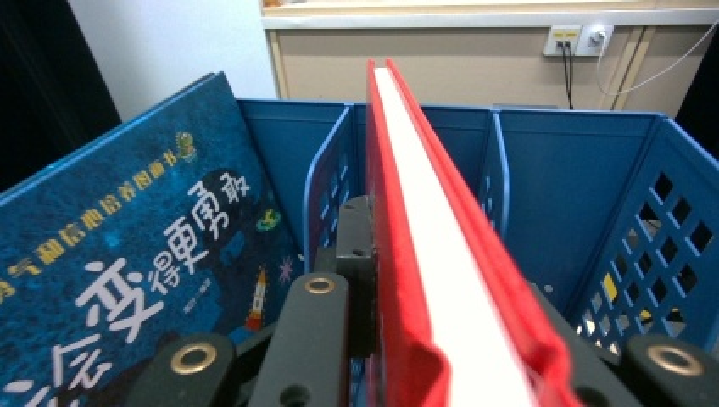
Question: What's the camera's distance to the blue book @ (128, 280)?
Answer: 16 cm

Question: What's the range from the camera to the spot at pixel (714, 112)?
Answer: 93 cm

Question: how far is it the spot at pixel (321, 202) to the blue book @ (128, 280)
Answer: 9 cm

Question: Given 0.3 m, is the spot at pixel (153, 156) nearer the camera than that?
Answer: yep

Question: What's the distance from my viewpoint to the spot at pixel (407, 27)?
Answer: 120 cm

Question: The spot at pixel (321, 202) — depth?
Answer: 18 cm

